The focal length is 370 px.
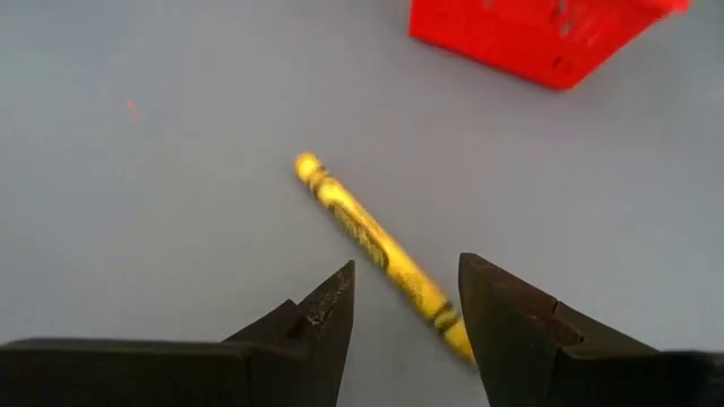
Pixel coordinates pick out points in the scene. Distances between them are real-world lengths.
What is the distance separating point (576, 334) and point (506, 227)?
0.265ft

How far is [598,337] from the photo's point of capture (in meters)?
0.060

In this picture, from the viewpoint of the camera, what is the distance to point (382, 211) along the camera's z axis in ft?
0.434

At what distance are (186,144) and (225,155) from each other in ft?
0.049

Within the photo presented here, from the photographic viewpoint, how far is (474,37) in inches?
7.01

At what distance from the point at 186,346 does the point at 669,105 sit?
0.860 feet

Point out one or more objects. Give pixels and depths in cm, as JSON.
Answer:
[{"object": "yellow crayon", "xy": [362, 232], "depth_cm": 12.0}]

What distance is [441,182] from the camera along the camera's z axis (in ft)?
0.474

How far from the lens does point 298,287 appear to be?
0.112m

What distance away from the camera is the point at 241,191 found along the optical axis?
126 millimetres

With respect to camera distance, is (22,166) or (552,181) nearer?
(22,166)

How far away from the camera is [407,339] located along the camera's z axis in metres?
0.109

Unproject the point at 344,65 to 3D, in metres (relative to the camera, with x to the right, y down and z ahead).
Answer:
(-0.010, -0.067, 0.172)

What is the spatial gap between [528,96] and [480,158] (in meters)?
0.057

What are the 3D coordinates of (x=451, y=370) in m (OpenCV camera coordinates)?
(0.025, 0.048, 0.107)

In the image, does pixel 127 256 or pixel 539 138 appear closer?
pixel 127 256

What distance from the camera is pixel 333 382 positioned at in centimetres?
7.5

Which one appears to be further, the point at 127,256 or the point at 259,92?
the point at 259,92
